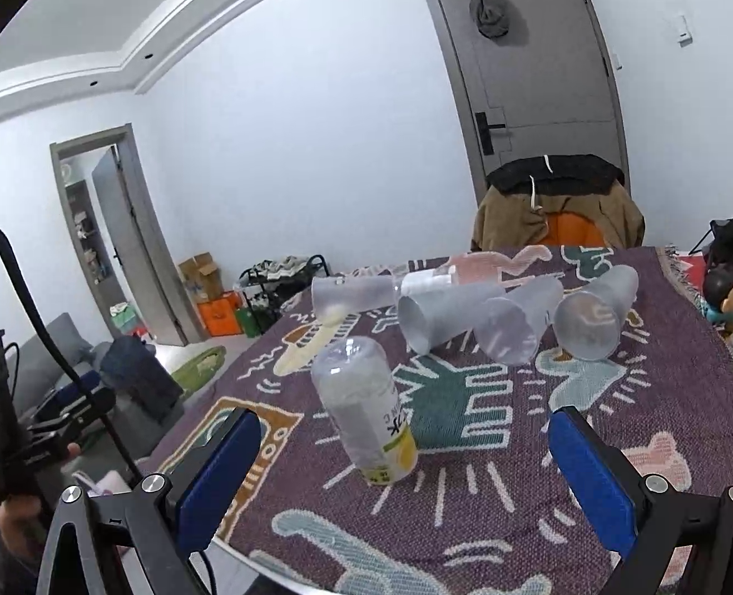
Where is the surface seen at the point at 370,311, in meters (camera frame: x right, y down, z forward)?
(0.008, 0.026, 0.641)

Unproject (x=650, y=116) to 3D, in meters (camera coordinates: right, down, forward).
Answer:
(1.168, -0.801, 0.919)

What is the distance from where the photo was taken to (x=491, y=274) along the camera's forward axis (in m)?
0.615

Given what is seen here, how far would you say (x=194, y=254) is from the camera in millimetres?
2713

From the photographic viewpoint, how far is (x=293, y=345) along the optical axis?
1.978 feet

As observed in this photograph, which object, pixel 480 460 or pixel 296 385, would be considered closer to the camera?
pixel 480 460

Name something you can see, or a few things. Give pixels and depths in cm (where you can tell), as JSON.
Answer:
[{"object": "white label", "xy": [426, 283]}, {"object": "yellow label", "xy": [367, 411], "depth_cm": 25.4}, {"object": "purple cloth", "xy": [648, 391], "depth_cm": 25.6}]

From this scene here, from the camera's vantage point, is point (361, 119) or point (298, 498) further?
point (361, 119)

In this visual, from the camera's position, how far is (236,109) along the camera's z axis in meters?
1.984

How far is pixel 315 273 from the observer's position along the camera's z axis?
7.314 feet

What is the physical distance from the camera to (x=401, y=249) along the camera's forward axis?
6.813 feet

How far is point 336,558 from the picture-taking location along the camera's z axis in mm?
222

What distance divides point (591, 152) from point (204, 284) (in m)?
2.874

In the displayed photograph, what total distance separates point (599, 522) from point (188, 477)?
0.106 meters

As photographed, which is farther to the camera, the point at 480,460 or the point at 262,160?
the point at 262,160

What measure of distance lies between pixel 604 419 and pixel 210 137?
267.6 cm

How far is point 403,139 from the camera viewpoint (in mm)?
1767

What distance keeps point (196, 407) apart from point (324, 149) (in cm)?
179.5
